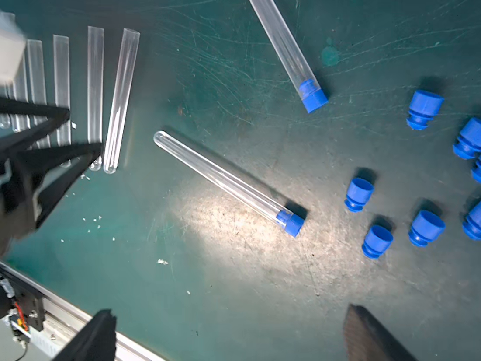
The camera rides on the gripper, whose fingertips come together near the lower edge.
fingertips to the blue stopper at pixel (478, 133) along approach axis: 94 mm.
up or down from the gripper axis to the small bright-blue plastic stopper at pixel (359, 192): Down.
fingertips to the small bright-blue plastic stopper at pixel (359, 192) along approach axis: 111 mm.
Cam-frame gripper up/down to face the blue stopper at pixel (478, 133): Up.
